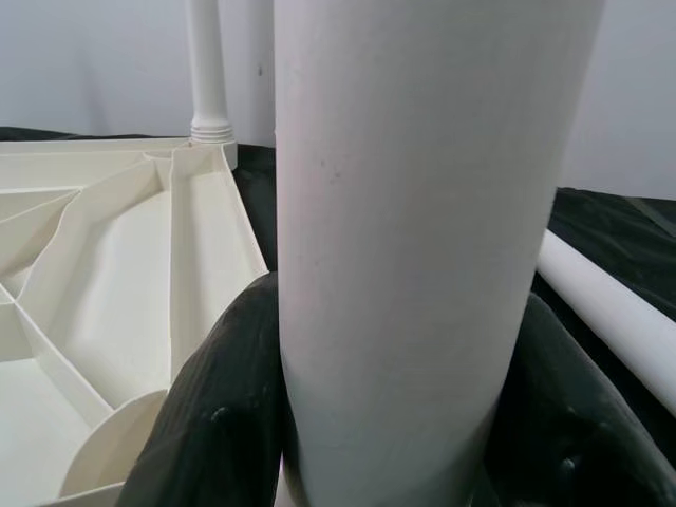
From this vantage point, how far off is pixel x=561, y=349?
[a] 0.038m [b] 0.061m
[b]
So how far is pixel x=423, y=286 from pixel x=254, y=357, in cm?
2.6cm.
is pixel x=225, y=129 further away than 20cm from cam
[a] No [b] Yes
[b]
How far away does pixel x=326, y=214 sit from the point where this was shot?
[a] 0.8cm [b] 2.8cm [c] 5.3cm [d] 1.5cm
[c]
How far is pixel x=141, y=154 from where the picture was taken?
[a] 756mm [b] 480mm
[b]
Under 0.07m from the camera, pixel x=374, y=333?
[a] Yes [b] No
[a]
